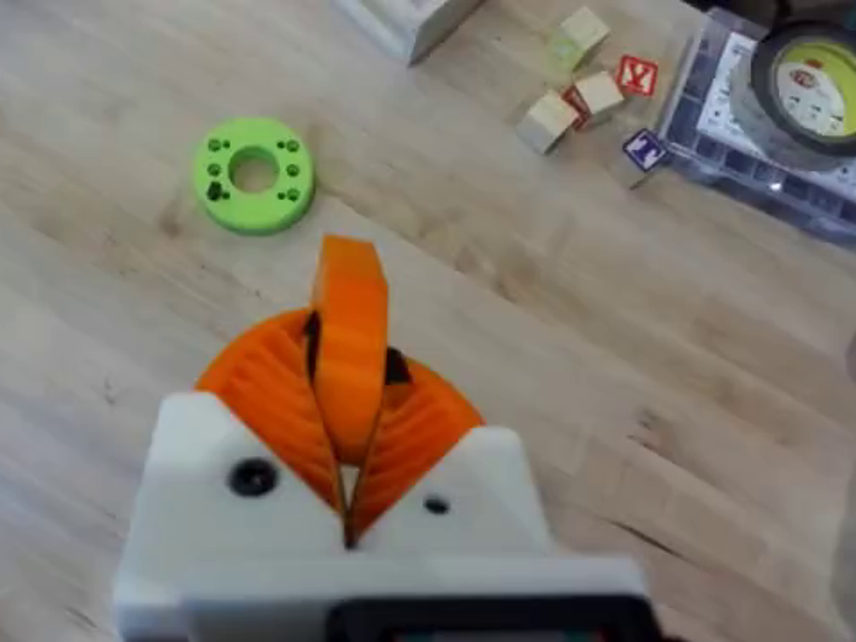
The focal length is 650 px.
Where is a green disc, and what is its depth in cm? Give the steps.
Location: (252, 213)
Edge pixels: (195, 176), (312, 176)
Size in pixels = 312 - 195 = 117 px
Physical size ≈ 8.5 cm
Distance from the camera = focal length · physical size / size in pixels = 650 · 8.5 / 117 = 47.2 cm
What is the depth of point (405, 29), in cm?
51.2
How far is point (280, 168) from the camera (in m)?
0.478
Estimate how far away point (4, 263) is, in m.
0.468
